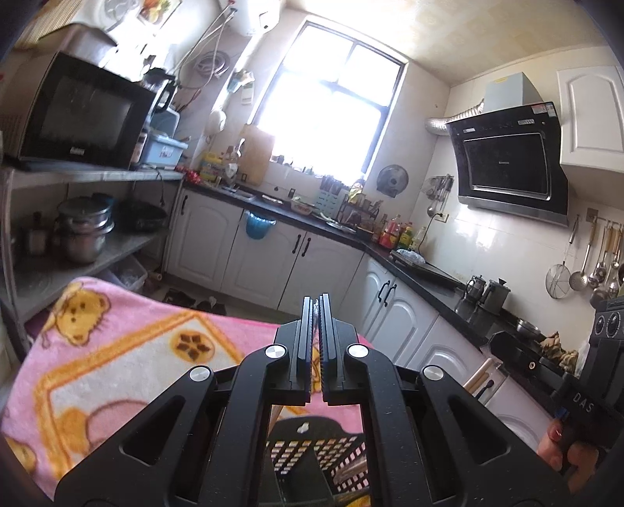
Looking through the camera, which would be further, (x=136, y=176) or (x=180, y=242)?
(x=180, y=242)

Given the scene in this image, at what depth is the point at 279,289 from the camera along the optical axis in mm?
1559

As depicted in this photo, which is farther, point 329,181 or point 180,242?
point 329,181

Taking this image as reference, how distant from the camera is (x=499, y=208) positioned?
42.66 inches

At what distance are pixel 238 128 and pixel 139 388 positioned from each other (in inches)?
76.19

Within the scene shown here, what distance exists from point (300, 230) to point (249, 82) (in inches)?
52.68

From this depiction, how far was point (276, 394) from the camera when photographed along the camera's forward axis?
0.065m

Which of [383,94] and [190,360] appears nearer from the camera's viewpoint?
[190,360]

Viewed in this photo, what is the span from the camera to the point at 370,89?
1.926 metres

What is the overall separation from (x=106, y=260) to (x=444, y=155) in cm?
248.6

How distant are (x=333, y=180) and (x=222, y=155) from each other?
36.78 inches

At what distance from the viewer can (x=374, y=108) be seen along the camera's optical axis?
1968 millimetres

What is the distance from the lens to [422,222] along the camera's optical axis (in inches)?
74.98

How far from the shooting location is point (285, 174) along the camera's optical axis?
1928mm

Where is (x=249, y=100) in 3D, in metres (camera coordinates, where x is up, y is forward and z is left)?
(1.233, 1.680, 0.517)

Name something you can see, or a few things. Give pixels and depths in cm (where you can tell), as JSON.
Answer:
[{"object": "chopstick", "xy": [275, 419]}, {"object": "black counter", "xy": [438, 290]}, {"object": "basket", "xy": [312, 448], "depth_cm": 19.2}]

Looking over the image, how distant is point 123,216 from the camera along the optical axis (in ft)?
3.177

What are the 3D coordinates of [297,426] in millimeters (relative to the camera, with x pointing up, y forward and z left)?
(-162, 175, 12)
